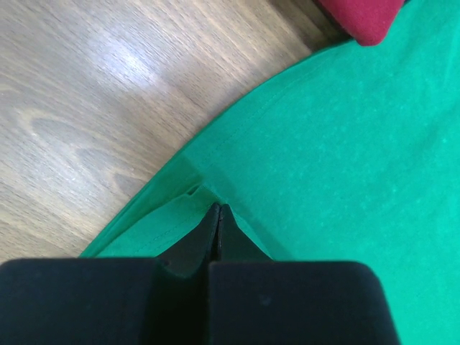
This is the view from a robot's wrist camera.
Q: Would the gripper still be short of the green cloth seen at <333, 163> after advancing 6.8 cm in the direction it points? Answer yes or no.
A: no
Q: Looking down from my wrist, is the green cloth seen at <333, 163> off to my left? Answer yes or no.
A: no
